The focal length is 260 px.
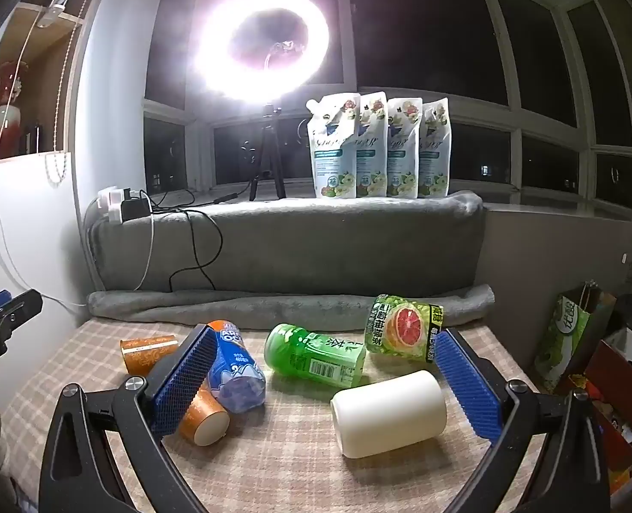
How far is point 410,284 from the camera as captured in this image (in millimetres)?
433

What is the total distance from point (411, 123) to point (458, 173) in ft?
2.671

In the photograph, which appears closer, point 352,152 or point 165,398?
point 165,398

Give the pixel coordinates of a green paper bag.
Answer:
[567,334]

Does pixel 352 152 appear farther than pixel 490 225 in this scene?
Yes

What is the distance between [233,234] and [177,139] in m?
0.881

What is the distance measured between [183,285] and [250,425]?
0.311 metres

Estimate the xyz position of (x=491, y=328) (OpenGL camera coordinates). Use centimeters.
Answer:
(37.2, -15.5, -45.7)

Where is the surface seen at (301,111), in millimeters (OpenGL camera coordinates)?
(-68, 629, -1026)

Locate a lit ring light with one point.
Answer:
[263,43]

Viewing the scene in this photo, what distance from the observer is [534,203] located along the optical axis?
1.046 metres

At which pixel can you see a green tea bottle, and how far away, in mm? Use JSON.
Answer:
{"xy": [316, 356], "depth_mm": 283}

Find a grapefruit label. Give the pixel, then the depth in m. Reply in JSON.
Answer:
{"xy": [402, 328], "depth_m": 0.301}

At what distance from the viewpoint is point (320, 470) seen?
18.5 centimetres

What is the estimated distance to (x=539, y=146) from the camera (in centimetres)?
96.1

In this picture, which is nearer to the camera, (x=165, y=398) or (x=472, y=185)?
(x=165, y=398)

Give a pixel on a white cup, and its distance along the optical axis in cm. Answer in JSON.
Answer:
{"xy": [389, 413], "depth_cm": 18.4}

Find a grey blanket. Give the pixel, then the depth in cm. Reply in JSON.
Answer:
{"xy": [288, 244], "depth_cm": 42.4}

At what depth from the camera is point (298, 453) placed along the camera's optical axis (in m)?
0.205

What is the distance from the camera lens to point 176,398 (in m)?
0.070

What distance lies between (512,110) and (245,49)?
1.300 meters

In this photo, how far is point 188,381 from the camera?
3.16 inches

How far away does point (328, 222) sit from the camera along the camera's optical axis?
1.341 ft
